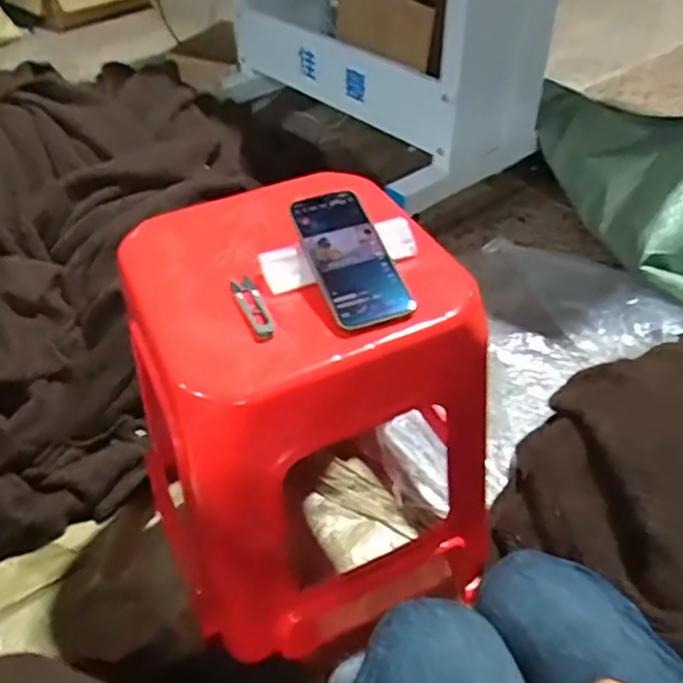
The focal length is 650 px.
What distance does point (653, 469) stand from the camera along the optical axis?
0.772m

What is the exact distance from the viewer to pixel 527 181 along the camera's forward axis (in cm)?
170.7

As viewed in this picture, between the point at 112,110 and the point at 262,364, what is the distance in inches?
34.22

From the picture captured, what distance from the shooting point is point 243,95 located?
2154mm

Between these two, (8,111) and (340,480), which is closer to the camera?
(340,480)

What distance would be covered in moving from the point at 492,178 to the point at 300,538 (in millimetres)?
1097

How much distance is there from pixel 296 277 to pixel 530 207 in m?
1.197

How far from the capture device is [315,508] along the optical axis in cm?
100.3

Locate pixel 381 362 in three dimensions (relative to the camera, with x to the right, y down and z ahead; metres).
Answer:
(0.035, 0.018, 0.566)

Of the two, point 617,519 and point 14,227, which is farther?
point 14,227

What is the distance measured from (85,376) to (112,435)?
0.350ft

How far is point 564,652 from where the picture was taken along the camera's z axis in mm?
458

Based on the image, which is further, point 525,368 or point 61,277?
point 525,368

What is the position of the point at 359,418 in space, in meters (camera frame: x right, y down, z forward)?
(0.017, 0.071, 0.599)

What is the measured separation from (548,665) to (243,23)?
6.141 ft

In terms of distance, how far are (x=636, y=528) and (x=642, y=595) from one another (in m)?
0.073

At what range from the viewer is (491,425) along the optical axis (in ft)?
3.720

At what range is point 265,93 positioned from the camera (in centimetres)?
205.1

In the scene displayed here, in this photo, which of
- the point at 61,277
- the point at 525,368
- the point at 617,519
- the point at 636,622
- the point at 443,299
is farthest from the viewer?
the point at 525,368

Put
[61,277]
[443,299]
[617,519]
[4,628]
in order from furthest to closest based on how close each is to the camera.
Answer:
[61,277] → [4,628] → [617,519] → [443,299]

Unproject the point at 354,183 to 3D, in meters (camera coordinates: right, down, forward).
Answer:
(0.015, -0.190, 0.778)

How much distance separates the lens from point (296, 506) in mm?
1045

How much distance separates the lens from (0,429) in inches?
37.89
